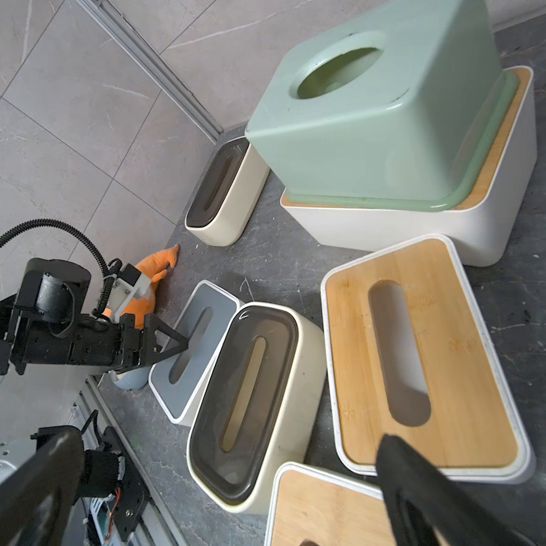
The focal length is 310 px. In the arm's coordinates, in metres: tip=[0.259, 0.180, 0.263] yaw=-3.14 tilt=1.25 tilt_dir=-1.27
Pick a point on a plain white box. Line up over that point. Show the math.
Plain white box: pixel (477, 226)
Going straight down, the gripper lands at: (442, 504)
Offset right in the image ≈ 0.104 m
Offset up in the image ≈ 0.161 m
Image right, in the arm's axes = (cos(yaw), sin(yaw)) = (cos(-3.14), sin(-3.14)) = (-1.000, -0.002)
Image up, in the arm's axes = (-sin(yaw), cos(yaw)) = (0.002, -1.000)
Move = offset right * image right + offset up * image up = 0.104 * (-1.000, -0.002) + 0.161 * (0.002, -1.000) = (-0.104, -0.161) m
New position = tip + move = (0.259, 0.180) + (-0.104, -0.161) = (0.155, 0.019) m
Length of the move = sqrt((-0.104)^2 + (-0.161)^2) = 0.192 m
Lined up to begin with (within 0.02 m)? 0.192 >= 0.02, so no
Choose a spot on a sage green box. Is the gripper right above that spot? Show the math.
Sage green box: pixel (377, 118)
Going straight down, the gripper lands at: (442, 504)
Offset right in the image ≈ 0.075 m, after correcting for the viewing angle (in raw pixels, the point is left of the landing spot)
Offset up in the image ≈ 0.181 m
Image right, in the arm's axes = (cos(yaw), sin(yaw)) = (cos(-3.14), sin(-3.14)) = (-1.000, -0.002)
Image up, in the arm's axes = (-sin(yaw), cos(yaw)) = (0.002, -1.000)
Move = offset right * image right + offset up * image up = 0.075 * (-1.000, -0.002) + 0.181 * (0.002, -1.000) = (-0.075, -0.181) m
New position = tip + move = (0.259, 0.180) + (-0.075, -0.181) = (0.184, -0.001) m
Length of the move = sqrt((-0.075)^2 + (-0.181)^2) = 0.196 m
Lined up (within 0.02 m)? 0.196 >= 0.02, so no
